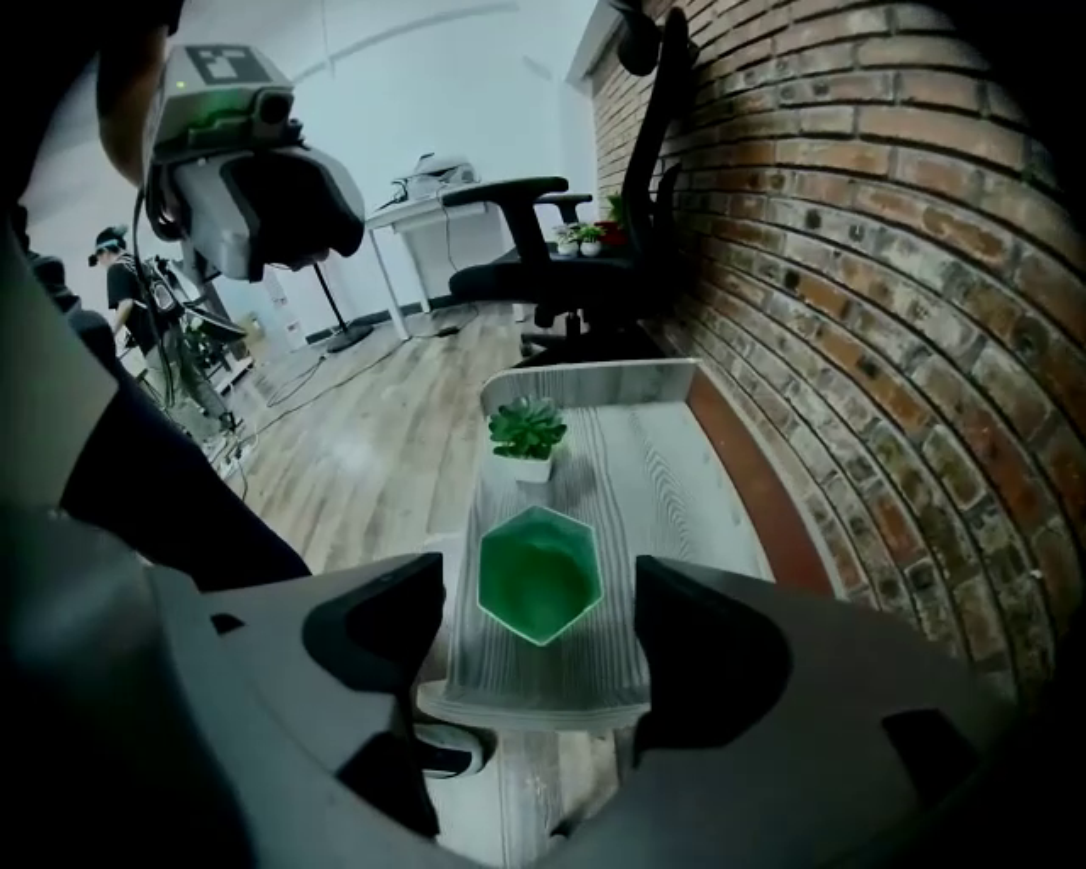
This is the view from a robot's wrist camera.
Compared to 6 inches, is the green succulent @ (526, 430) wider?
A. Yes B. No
B. No
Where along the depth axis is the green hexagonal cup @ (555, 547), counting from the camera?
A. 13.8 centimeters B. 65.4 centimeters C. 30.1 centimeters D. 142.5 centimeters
A. 13.8 centimeters
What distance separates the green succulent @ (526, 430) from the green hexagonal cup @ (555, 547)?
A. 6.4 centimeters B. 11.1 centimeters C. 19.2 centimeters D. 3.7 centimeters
B. 11.1 centimeters
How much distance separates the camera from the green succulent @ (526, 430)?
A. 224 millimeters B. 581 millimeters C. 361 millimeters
A. 224 millimeters
